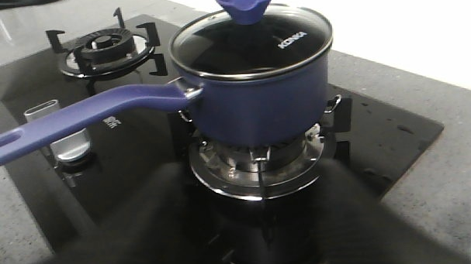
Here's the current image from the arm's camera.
Input: To remove the long blue handle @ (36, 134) from the shot by discarding one half, right or left, which half goes?
Output: Left.
Input: Sideways bump of the long blue handle with the gripper: leading edge is left or right, camera view?
Output: Left.
Input: Were the photo printed and hung upside down on a wall, which of the long blue handle or the blue knob would be seen nearer the ceiling?
Output: The long blue handle.
